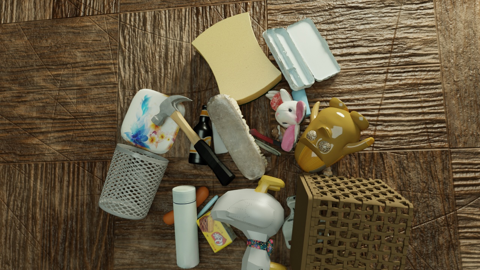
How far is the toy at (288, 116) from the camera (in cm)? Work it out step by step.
Edges: (272, 90), (290, 151)
Real size ≈ 18.0 cm
Size in pixels = √((290 − 272)² + (151 − 90)²) = 64 px
Focal length ≈ 340 px
Depth = focal length × real size ÷ size in pixels = 340 × 18.0 ÷ 64 = 95.6 cm
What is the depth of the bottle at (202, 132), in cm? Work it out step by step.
Edges: (205, 104), (195, 164)
Real size ≈ 18.3 cm
Size in pixels = √((205 − 195)² + (164 − 104)²) = 61 px
Depth = focal length × real size ÷ size in pixels = 340 × 18.3 ÷ 61 = 102.0 cm
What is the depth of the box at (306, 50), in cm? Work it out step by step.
Edges: (276, 28), (308, 87)
Real size ≈ 20.2 cm
Size in pixels = √((308 − 276)² + (87 − 28)²) = 67 px
Depth = focal length × real size ÷ size in pixels = 340 × 20.2 ÷ 67 = 102.5 cm
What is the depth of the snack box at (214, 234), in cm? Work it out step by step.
Edges: (206, 212), (226, 246)
Real size ≈ 11.3 cm
Size in pixels = √((226 − 206)² + (246 − 212)²) = 39 px
Depth = focal length × real size ÷ size in pixels = 340 × 11.3 ÷ 39 = 98.5 cm
